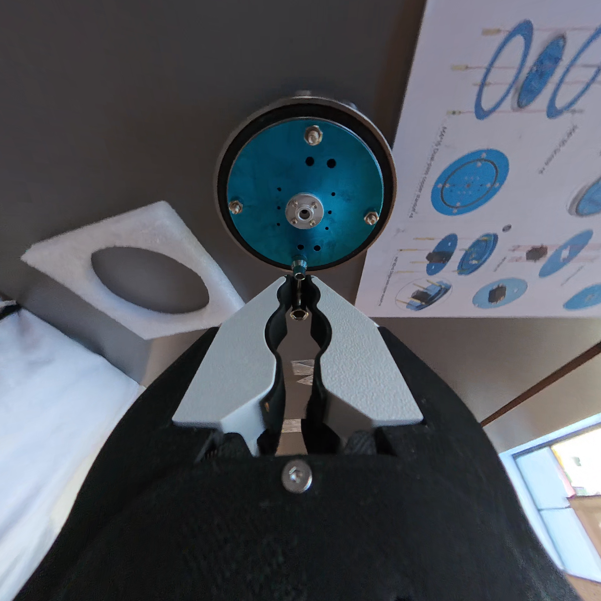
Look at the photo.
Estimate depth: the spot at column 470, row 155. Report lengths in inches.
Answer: 5.3 inches
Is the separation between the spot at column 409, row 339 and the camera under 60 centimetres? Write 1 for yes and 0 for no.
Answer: 1
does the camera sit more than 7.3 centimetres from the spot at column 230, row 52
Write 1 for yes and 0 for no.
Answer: 1
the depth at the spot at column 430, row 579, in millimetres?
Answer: 38 millimetres
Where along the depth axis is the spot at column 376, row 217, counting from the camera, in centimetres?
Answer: 13.4 centimetres
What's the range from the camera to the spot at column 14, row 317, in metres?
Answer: 0.235 metres
